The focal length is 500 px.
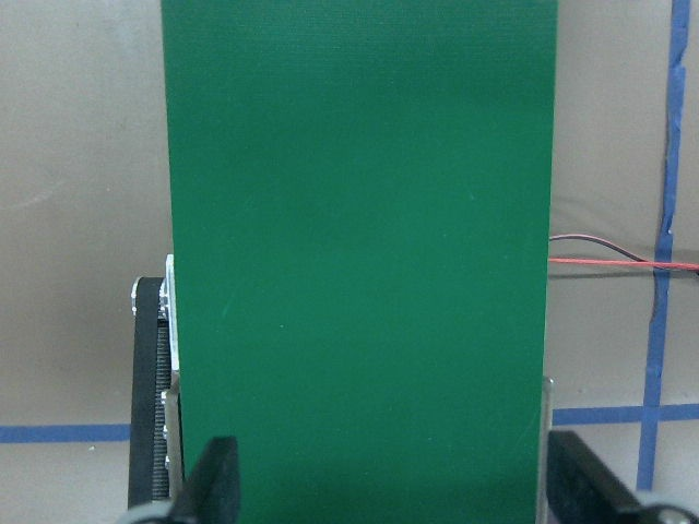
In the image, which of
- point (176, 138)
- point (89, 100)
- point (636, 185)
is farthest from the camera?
point (636, 185)

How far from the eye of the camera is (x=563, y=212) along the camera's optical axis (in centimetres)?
27.6

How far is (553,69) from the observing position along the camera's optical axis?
19.1 centimetres

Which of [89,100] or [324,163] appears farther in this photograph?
[89,100]

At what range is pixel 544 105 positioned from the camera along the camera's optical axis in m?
0.193

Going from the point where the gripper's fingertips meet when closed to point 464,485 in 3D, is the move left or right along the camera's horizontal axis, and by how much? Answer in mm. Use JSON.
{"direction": "right", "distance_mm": 35}

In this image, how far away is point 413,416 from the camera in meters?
0.208

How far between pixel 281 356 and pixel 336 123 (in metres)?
0.094

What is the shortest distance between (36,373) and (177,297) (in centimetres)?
13.5

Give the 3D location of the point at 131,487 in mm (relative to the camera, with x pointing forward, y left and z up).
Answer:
(215, 96, -98)

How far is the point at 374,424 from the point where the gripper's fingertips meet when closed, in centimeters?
4.9

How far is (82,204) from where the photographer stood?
10.28 inches

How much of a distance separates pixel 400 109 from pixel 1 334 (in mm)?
239

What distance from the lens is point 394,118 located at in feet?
0.632

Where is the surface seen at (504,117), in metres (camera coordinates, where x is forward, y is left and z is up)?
(0.194, -0.057, 0.054)

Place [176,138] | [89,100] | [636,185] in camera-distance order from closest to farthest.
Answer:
1. [176,138]
2. [89,100]
3. [636,185]

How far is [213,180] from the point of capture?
19.2cm

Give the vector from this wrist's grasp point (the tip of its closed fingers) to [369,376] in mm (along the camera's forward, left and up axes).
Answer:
(46, 5, 12)

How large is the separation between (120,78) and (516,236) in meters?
0.207

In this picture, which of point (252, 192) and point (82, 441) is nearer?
point (252, 192)

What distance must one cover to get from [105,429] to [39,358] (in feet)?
0.170

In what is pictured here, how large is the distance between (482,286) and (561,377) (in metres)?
0.123

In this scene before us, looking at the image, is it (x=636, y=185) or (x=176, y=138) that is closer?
(x=176, y=138)

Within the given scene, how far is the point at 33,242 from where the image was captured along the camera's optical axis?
262 mm

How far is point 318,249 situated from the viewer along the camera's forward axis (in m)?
0.198

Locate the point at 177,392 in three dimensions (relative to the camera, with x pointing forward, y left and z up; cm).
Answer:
(20.5, 7.3, -5.4)

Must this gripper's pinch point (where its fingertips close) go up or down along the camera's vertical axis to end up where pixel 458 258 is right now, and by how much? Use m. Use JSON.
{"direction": "up", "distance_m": 0.060}
